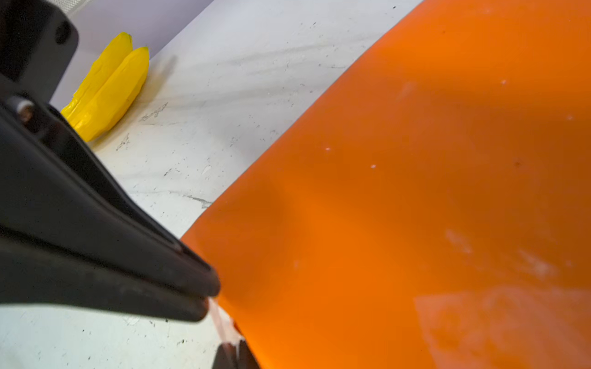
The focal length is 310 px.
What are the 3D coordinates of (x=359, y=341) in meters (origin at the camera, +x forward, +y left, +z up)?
(0.077, -0.014, -0.034)

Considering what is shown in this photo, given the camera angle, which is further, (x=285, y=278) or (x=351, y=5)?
(x=351, y=5)

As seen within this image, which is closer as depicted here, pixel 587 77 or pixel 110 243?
pixel 110 243

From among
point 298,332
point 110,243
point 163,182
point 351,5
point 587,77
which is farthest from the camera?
point 351,5

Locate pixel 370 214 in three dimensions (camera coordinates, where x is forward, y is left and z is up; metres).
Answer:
(0.102, -0.022, -0.009)

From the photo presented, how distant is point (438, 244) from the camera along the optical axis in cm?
9.0

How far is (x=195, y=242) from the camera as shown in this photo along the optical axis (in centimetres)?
11.6

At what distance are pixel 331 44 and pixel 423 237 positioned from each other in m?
0.270

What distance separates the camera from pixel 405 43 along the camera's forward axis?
0.151m

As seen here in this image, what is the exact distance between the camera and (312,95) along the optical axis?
0.933 ft

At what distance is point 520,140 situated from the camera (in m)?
0.103

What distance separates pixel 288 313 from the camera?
3.33 inches

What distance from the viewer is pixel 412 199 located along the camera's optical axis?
3.99 inches

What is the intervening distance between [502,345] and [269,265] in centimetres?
5.6

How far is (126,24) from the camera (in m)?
0.497

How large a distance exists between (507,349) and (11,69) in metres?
0.143
